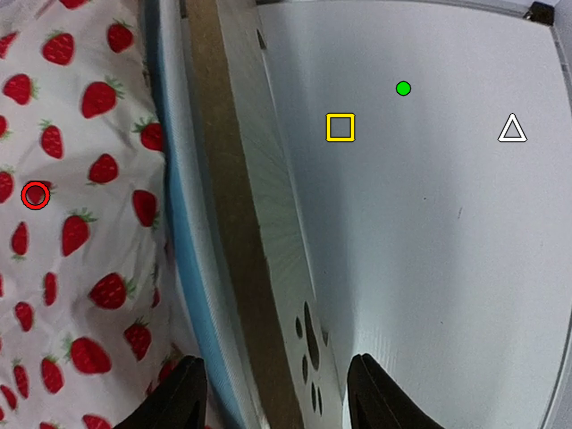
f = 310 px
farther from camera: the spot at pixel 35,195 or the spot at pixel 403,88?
In terms of distance to the camera, between the spot at pixel 35,195 and the spot at pixel 403,88 the larger belongs to the spot at pixel 403,88.
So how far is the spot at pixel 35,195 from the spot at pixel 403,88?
The Euclidean distance from the spot at pixel 35,195 to the spot at pixel 403,88 measures 259 millimetres.
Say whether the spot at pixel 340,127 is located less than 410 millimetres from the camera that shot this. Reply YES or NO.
YES.
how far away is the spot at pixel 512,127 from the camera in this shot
The distance between the lens and the spot at pixel 512,127 is 206 millimetres.
